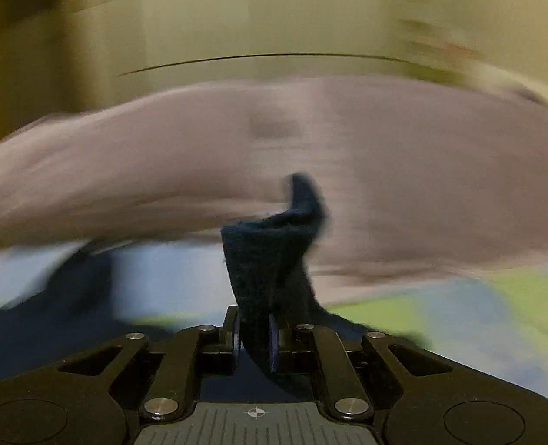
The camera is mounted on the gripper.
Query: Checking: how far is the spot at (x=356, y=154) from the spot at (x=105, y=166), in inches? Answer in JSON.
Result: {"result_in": 16.1}
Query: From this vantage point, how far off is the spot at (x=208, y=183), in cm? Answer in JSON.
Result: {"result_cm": 49.1}
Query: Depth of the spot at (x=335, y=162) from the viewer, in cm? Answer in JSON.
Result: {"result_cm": 47.1}
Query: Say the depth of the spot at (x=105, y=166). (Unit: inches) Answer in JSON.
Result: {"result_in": 19.4}
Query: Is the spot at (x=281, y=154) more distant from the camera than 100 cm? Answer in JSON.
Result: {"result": false}
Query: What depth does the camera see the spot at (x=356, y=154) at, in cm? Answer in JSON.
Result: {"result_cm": 47.2}
